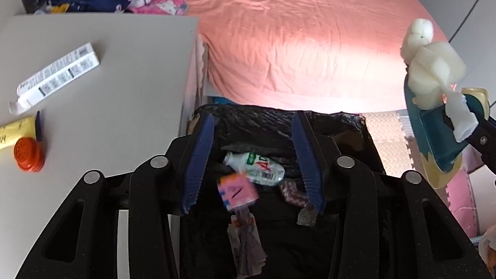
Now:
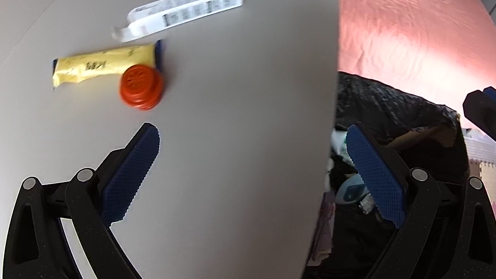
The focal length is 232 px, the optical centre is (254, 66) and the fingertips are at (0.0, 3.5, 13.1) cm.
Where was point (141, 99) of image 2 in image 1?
[29, 165]
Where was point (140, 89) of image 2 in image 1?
[25, 157]
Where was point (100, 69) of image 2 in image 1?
[3, 142]
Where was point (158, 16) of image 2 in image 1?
[35, 89]
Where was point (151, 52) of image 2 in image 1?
[33, 124]
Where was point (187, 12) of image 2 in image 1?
[55, 81]
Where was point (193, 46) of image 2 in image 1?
[62, 113]
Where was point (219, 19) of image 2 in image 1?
[82, 82]
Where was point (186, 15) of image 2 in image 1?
[55, 84]
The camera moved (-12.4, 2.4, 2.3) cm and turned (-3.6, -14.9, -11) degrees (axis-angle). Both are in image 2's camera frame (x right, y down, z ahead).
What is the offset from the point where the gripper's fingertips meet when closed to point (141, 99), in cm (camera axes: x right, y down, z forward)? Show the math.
Same point in image 1: (29, 165)
Lens distortion: too large to triangulate
Depth ≈ 18.8 cm
Right of the camera ≈ -10.1 cm
Down from the camera ≈ 3.0 cm
From the fingertips = (right, down, depth) − fingertips = (-10.1, 3.0, 18.8) − (0.0, 3.5, 13.1) = (-10.1, -0.5, 5.7) cm
Would closing now pinch that exact spot? no
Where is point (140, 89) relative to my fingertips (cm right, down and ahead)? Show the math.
Same point in image 1: (25, 157)
Lens distortion: too large to triangulate
Depth ≈ 18.7 cm
Right of the camera ≈ -10.1 cm
Down from the camera ≈ 2.0 cm
From the fingertips = (right, down, depth) − fingertips = (-10.1, 2.0, 18.7) − (0.0, 3.5, 13.1) = (-10.1, -1.5, 5.6) cm
Would closing now pinch that exact spot? no
